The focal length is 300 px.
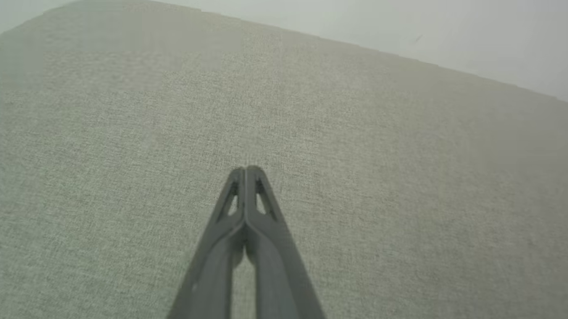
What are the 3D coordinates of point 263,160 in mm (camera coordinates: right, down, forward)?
(-14, 1, 209)

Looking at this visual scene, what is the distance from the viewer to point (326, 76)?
0.32 m

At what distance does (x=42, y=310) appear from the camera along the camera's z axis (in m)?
0.12

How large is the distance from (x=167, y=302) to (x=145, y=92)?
0.542ft

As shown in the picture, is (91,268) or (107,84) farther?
(107,84)

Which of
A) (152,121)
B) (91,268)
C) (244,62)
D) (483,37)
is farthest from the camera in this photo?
(483,37)

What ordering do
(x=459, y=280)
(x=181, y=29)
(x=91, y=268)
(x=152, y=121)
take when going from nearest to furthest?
(x=91, y=268)
(x=459, y=280)
(x=152, y=121)
(x=181, y=29)

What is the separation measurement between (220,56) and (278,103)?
0.303 feet

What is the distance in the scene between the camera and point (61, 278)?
13.3cm

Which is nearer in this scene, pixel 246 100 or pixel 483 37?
pixel 246 100

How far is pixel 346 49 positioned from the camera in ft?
1.31

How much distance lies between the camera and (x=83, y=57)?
10.02 inches

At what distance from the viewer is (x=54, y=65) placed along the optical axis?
0.784 ft

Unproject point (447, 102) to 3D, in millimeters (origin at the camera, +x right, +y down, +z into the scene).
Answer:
(168, -59, 337)

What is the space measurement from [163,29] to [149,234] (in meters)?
0.26

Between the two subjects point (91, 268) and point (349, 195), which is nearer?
point (91, 268)

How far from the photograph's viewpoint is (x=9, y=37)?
0.27 meters

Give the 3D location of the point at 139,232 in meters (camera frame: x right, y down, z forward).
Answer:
(-0.080, 0.041, 0.157)

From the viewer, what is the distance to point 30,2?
1.838ft

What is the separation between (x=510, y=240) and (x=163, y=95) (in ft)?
0.89

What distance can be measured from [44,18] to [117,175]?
0.29 m

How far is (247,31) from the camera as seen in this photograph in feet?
1.22

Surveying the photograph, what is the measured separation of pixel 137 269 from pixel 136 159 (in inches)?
2.90
